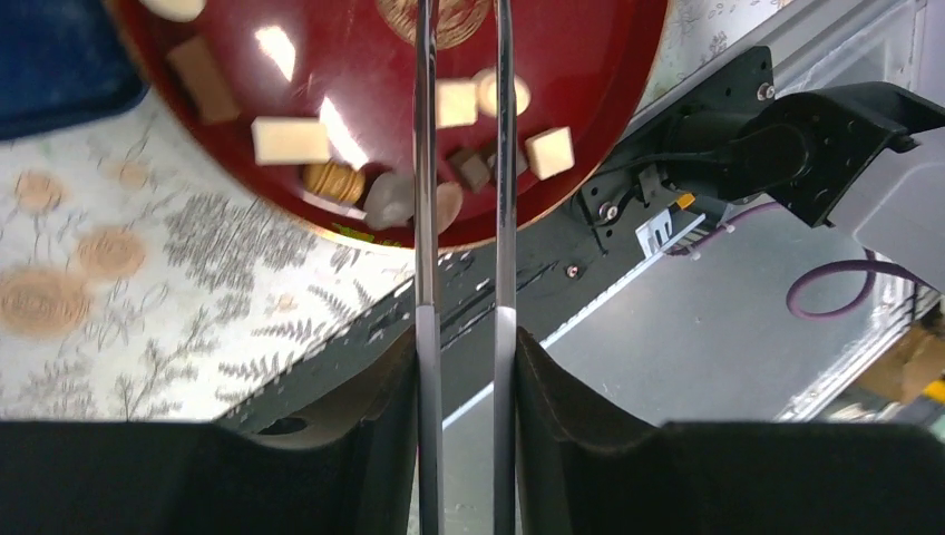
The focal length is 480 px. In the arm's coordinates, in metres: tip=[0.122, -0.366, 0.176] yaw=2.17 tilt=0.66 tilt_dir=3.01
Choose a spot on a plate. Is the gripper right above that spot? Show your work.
Plate: at (578, 67)
Going straight down, the gripper lands at: (348, 213)
Error right in the image ≈ 0.161 m
Error up in the image ≈ 0.078 m
Image right, in the arm's axes = (cos(yaw), sin(yaw)) = (cos(2.17), sin(2.17)) = (-0.564, 0.826)
Image up, in the arm's axes = (-sin(yaw), cos(yaw)) = (-0.826, -0.564)
Move = error right * image right + error up * image up = 0.161 * (-0.564, 0.826) + 0.078 * (-0.826, -0.564) = (-0.155, 0.089) m
New position = tip + move = (0.122, -0.366) + (-0.155, 0.089) = (-0.033, -0.277) m
Length of the move = sqrt((-0.155)^2 + 0.089^2) = 0.179 m
Lined up (within 0.02 m)? 0.179 >= 0.02, so no
